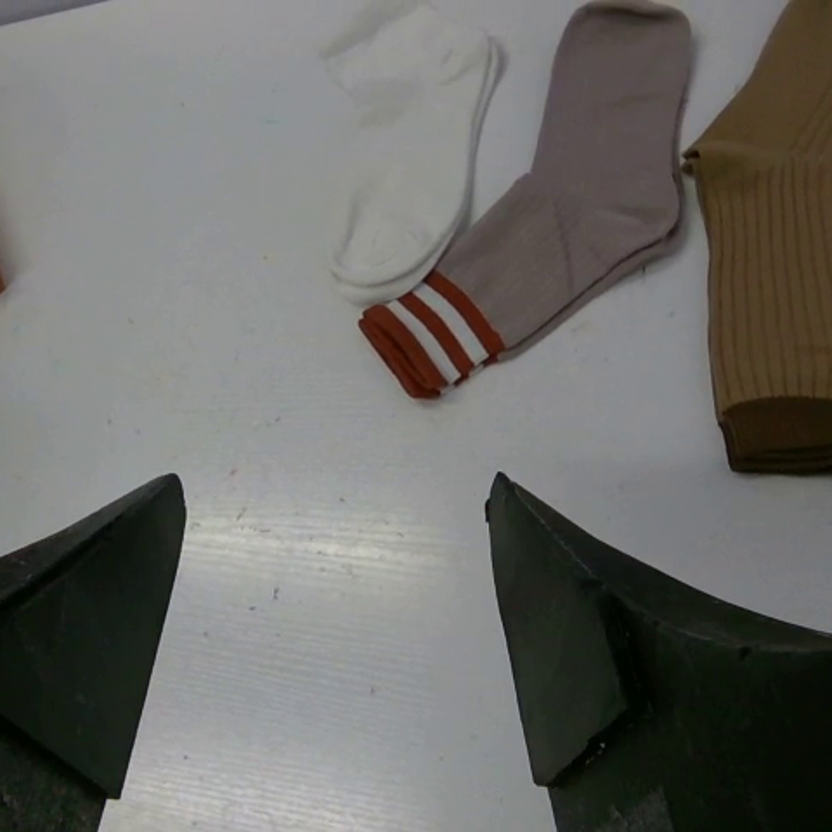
(1) For an arm entering from the right edge of the camera's view, which of the tan sock at pixel column 784, row 169 or the red-striped cuff is first in line?
Options: the tan sock | the red-striped cuff
Solution: the tan sock
(2) To bring the red-striped cuff into the middle of the view after focusing on the tan sock at pixel column 784, row 169, should I tell the operator to pan left or right?
Options: right | left
Solution: left
